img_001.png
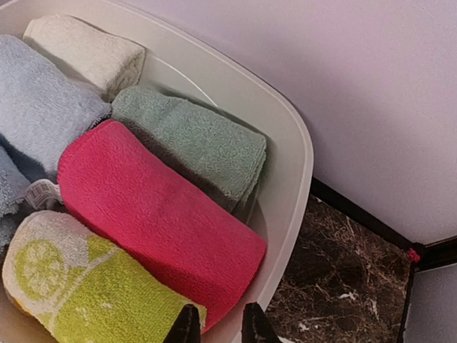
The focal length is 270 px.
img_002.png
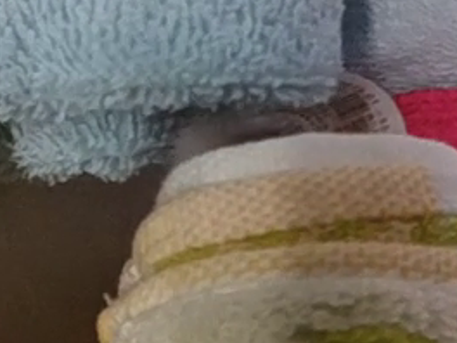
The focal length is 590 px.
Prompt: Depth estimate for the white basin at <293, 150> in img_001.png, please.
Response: 22 cm

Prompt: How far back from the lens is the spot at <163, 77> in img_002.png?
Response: 7 cm

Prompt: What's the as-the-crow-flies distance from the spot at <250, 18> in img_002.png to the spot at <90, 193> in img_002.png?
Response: 7 cm

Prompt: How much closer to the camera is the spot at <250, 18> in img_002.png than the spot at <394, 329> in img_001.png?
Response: 19 cm

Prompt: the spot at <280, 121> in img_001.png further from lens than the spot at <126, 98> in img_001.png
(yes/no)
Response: yes

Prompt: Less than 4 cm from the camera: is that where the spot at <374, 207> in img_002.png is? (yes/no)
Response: no

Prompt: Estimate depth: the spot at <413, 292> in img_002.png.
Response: 6 cm

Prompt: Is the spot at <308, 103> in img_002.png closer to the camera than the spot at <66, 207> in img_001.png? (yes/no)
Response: yes

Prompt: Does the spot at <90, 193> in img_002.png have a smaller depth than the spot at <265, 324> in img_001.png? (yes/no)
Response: no

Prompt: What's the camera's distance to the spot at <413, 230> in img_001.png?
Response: 33 cm

